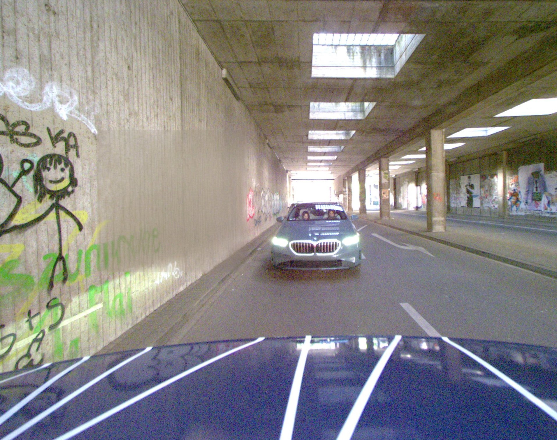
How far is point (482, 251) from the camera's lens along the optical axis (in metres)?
6.68

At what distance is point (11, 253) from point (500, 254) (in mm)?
8740

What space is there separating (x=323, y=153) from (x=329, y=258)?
46.2 ft

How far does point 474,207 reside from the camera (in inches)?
765

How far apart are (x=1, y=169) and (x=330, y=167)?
83.4ft

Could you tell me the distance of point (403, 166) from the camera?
26.6 m

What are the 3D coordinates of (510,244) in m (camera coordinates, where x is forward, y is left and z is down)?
(7.95, -7.65, 0.83)

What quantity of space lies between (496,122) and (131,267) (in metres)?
14.1

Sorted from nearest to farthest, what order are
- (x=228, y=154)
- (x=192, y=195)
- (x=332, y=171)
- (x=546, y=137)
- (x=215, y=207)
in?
1. (x=192, y=195)
2. (x=215, y=207)
3. (x=228, y=154)
4. (x=546, y=137)
5. (x=332, y=171)

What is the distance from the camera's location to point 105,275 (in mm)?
3080

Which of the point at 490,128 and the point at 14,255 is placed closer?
the point at 14,255

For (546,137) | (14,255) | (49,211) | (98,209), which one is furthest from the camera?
(546,137)

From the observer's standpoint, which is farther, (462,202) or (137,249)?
(462,202)

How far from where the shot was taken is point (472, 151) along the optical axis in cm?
1740

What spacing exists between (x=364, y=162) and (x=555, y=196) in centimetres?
1218

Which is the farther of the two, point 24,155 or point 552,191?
point 552,191

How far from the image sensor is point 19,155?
2.21 metres

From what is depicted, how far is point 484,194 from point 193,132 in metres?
21.5

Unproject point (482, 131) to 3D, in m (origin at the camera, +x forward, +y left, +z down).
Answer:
(13.26, -11.40, -4.92)

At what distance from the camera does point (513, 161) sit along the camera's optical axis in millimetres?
15206

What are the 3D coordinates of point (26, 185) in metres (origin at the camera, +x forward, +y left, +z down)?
(2.26, 1.90, -0.27)

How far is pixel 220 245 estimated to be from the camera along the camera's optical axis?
674 centimetres

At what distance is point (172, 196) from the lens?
14.6ft
